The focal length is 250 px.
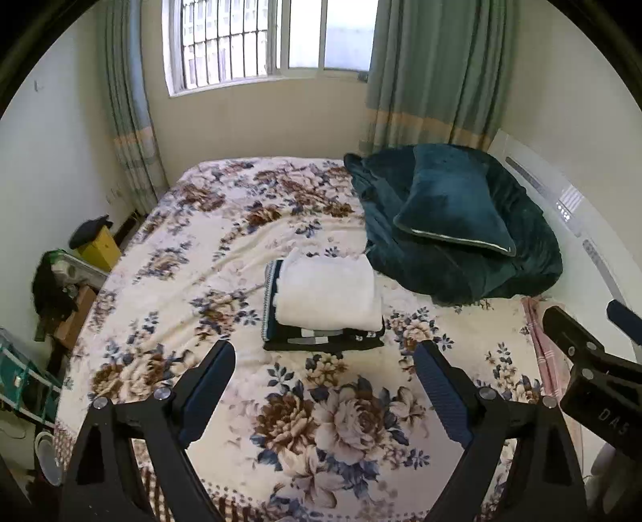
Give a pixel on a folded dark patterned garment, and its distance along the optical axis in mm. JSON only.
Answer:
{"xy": [321, 339], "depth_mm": 563}

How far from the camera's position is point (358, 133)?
1396 millimetres

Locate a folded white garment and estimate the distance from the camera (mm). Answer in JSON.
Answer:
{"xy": [329, 291], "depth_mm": 577}

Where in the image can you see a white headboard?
[582,225]

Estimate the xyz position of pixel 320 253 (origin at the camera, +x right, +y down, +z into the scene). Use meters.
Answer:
(-0.013, -0.056, 0.804)

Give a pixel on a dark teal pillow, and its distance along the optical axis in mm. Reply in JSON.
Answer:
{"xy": [454, 201], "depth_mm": 667}

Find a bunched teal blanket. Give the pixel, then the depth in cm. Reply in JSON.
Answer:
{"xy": [502, 265], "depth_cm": 64.0}

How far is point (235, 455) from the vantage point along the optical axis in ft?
1.288

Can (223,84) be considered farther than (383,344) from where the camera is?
Yes

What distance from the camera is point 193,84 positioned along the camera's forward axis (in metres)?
1.295

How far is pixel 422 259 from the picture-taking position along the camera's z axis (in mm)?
697

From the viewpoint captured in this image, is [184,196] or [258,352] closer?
[258,352]

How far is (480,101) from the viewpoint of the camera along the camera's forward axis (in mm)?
1072

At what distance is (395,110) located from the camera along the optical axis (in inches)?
47.28

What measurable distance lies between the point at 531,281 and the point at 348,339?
2.450 ft

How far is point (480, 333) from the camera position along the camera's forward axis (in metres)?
0.635

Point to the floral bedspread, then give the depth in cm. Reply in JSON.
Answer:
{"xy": [193, 249], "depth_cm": 79.2}

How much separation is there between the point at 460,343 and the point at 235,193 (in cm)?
106.3

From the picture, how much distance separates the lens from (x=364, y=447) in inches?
16.94

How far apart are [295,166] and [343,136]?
0.469 meters

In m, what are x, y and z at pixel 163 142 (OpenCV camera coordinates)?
(-1.238, -0.991, 1.418)

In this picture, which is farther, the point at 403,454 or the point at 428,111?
the point at 428,111

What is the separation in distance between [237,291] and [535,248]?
1.016 meters
